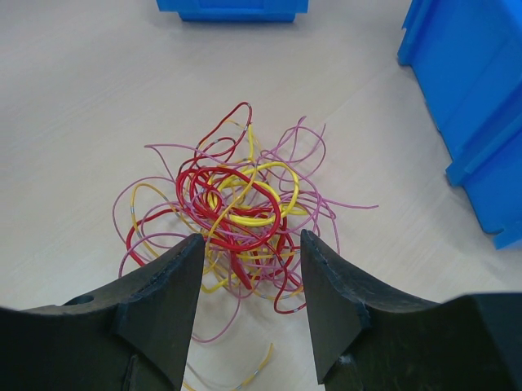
The remaining forward travel before the fingers are even with the blue bin at x=265, y=14 is 27.4cm.
The left/right gap between the gripper fingers and the blue bin at x=265, y=14 measures 1.0cm to the right.
